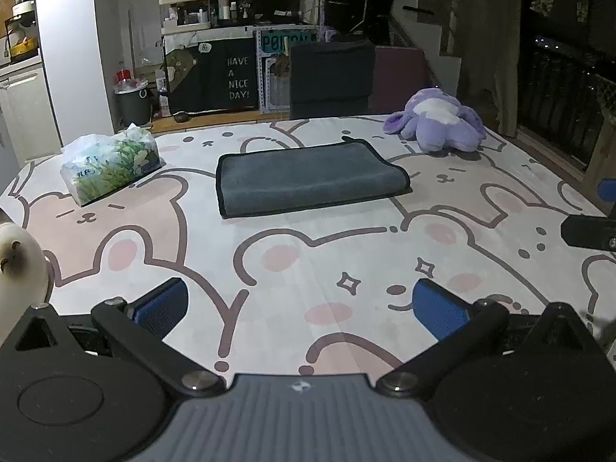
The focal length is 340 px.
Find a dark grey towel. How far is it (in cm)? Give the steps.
Pixel: (308, 176)
Endpoints: (215, 189), (393, 163)
Span in the image = √((393 − 215)² + (189 − 163)²) = 180 px
Physical span ≈ 30.5 cm
Distance from the camera = focal length × physical span ÷ span in the image = 340 × 30.5 ÷ 180 = 57.6 cm
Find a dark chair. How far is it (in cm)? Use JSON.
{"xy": [330, 79], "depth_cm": 137.4}
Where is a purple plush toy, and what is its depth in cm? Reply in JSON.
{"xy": [435, 126], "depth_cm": 64.4}
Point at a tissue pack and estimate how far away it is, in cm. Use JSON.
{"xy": [111, 163], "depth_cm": 51.3}
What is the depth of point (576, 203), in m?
0.514
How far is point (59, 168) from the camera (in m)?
0.615
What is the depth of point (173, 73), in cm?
204.6
